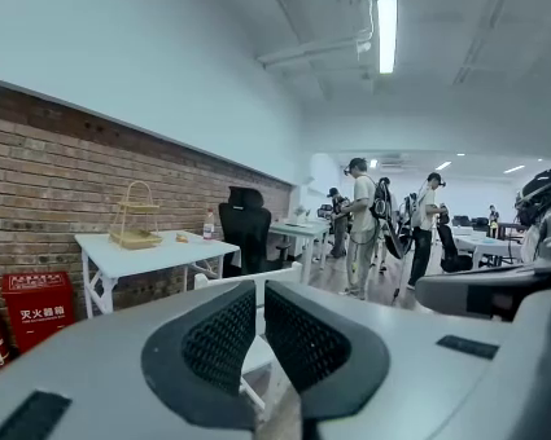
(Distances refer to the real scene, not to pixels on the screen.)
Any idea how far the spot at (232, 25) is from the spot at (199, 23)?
53.3 cm
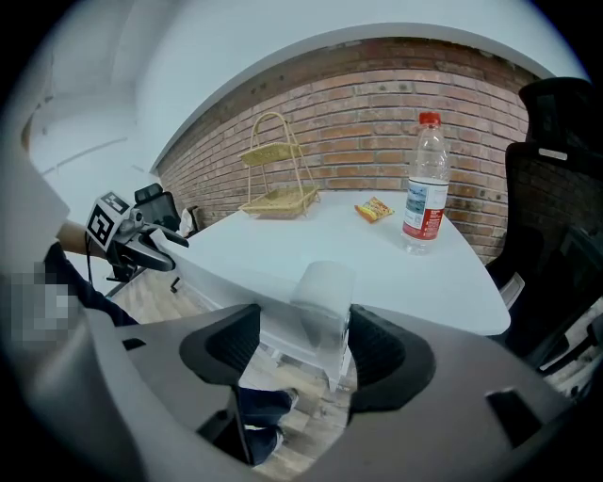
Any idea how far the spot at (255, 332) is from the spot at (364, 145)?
70.5 cm
